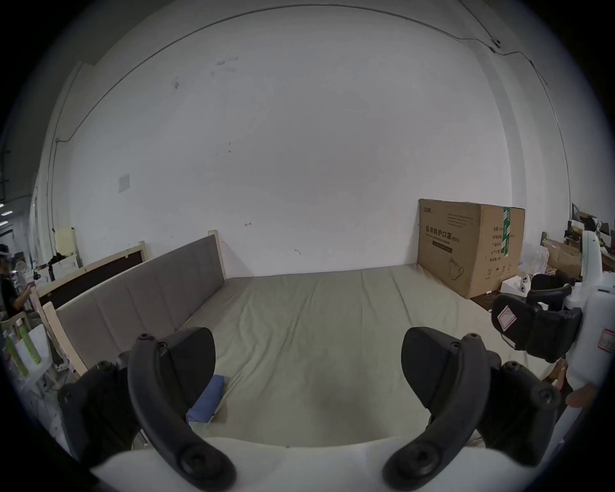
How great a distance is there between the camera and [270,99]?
39.11 inches

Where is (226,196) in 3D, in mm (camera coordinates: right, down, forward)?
(-576, -359, 1179)

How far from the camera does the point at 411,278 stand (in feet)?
3.350

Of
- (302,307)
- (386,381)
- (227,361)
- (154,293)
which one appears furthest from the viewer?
(302,307)

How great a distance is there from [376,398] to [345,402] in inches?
3.32

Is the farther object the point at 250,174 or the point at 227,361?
the point at 250,174

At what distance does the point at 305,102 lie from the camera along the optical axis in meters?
1.000

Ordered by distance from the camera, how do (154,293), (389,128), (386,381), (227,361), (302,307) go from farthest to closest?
(389,128)
(302,307)
(154,293)
(227,361)
(386,381)

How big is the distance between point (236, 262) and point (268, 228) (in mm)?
367

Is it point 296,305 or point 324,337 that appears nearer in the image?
point 324,337

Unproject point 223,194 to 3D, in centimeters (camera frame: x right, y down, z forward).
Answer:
(-59.8, -37.2, 117.6)

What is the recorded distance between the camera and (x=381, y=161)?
3.610ft

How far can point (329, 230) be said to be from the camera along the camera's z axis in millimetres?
1231

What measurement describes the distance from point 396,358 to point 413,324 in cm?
20.6

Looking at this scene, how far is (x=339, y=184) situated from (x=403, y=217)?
0.523 meters

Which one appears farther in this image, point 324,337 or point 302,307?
point 302,307

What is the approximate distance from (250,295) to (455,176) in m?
1.743

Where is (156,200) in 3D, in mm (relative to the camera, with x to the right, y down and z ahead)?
(-1299, -396, 1179)

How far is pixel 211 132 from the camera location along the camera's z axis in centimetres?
105.4

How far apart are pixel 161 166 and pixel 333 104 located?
1.441 meters

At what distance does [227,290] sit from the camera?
43.15 inches

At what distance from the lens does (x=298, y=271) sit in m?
1.307

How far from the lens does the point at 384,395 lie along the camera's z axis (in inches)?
14.31
